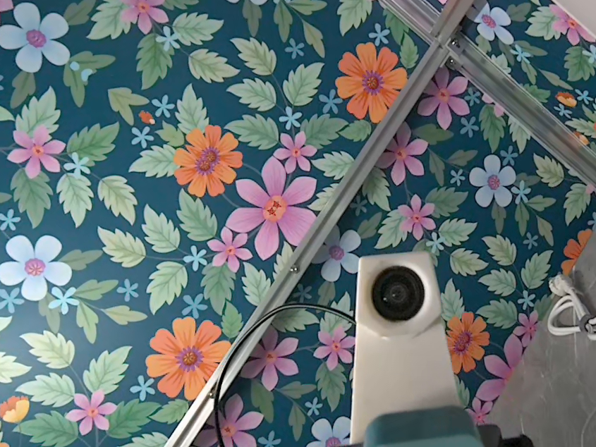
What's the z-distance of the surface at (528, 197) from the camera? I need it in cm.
The depth is 81.0 centimeters.

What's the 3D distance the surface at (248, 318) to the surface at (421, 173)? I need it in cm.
Straight line: 36.6 centimeters.

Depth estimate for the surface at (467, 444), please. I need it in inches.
Around 3.2 inches.

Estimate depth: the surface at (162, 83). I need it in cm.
About 81.6 centimeters from the camera.

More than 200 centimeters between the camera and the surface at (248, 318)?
No

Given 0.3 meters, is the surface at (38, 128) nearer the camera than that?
No

